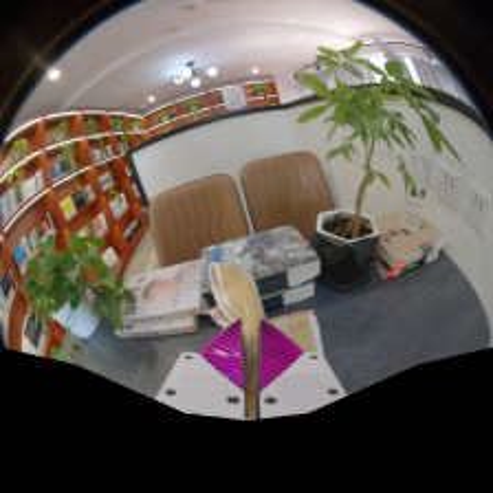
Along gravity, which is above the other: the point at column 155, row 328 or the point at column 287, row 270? The point at column 287, row 270
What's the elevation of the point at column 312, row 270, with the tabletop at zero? About 0.062 m
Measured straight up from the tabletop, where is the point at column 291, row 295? About 0.023 m
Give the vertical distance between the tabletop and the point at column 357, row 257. About 0.081 m
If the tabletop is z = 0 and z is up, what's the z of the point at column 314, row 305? About 0.000 m
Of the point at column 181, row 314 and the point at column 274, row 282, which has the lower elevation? The point at column 181, row 314
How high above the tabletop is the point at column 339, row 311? About 0.000 m
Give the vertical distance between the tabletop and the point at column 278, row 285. About 0.055 m
